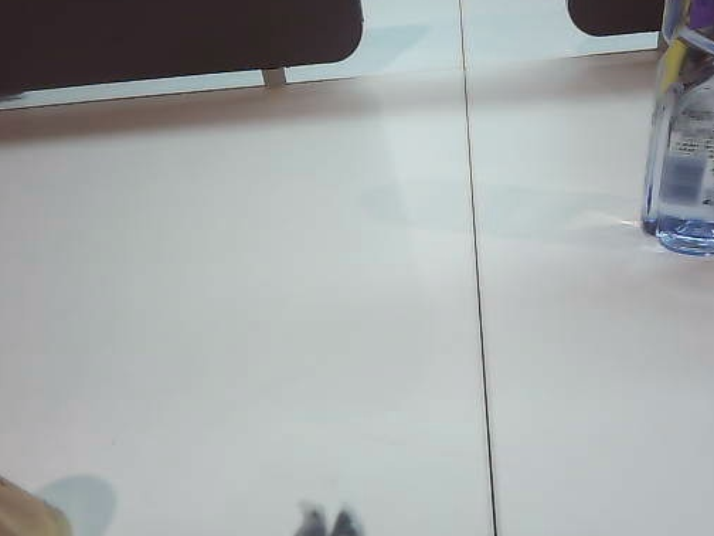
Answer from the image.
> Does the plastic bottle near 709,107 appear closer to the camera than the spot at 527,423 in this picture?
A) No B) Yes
A)
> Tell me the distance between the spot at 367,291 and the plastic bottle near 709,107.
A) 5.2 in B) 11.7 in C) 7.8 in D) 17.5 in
C)
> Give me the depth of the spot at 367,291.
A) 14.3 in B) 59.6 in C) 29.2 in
A)
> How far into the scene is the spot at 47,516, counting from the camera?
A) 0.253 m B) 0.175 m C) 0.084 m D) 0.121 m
A)
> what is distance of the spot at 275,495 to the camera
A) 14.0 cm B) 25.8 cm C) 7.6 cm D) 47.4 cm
B)
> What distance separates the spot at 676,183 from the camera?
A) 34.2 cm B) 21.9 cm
A)
